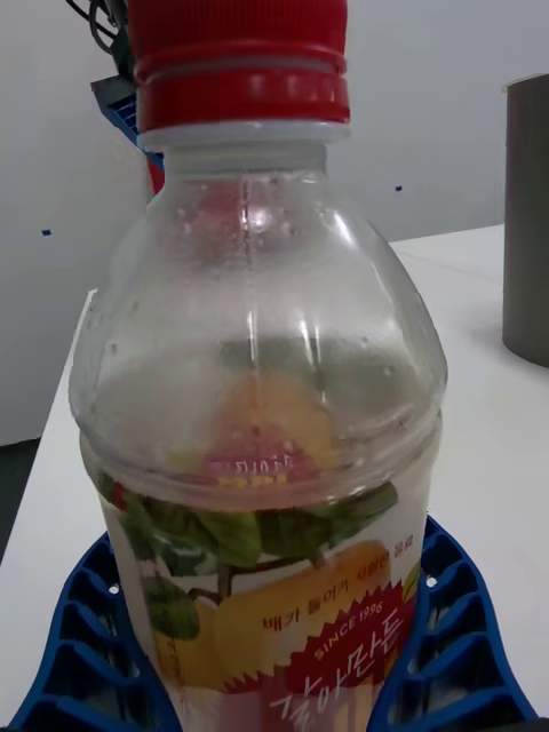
Give the depth of point 458,201 relative to the camera.
=> I'd estimate 187 cm.
Give the depth of point 466,130 relative to the camera.
=> I'd estimate 175 cm.
Give the depth of point 491,402 relative to the camera.
=> I'd estimate 35 cm.
Give the depth of point 100,122 relative to the camera.
=> I'd estimate 136 cm.
Give the depth of point 499,114 relative to the camera.
=> I'd estimate 174 cm.
Give the depth of point 480,284 relative to the camera.
=> I'd estimate 64 cm.
